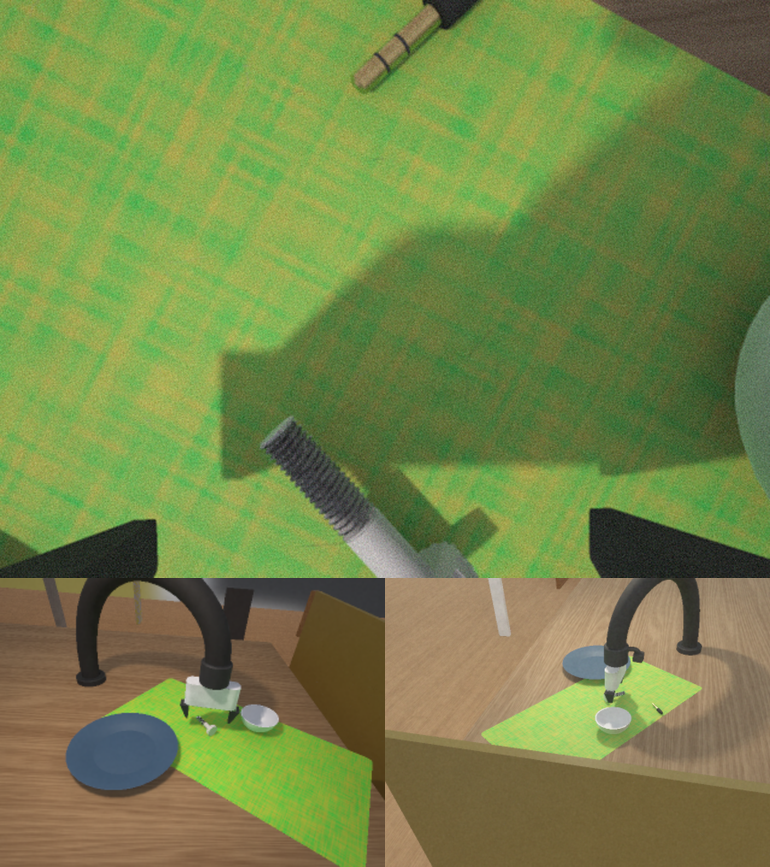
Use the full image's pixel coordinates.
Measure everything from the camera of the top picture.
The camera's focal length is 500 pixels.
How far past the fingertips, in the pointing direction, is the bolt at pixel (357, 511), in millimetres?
10
